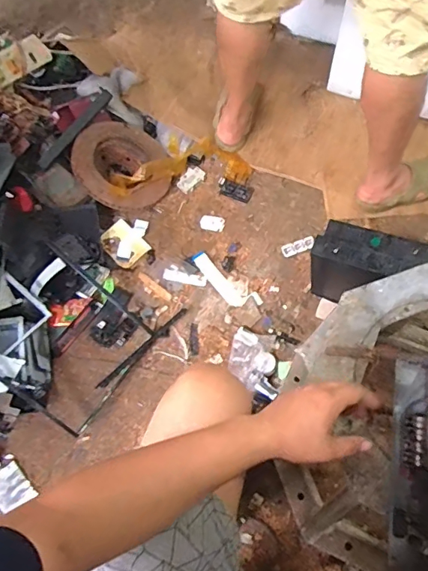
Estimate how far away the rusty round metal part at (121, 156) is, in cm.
120.8
